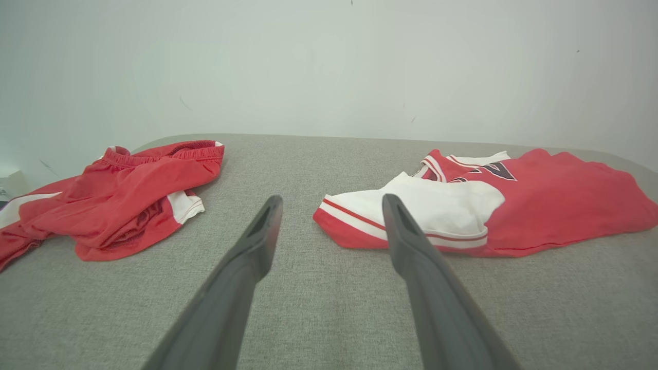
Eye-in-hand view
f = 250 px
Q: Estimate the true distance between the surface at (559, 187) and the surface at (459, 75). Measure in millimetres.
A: Best guess: 434 mm.
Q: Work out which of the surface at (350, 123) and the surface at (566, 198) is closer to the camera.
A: It looks like the surface at (566, 198) is nearer.
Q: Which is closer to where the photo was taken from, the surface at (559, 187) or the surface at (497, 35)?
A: Pretty sure it's the surface at (559, 187).
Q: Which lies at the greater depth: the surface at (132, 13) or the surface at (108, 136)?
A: The surface at (108, 136) lies farther out.
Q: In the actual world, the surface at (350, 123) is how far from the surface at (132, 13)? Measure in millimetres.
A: 562 mm or so.
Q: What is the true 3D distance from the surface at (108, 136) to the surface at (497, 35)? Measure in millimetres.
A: Around 1048 mm.
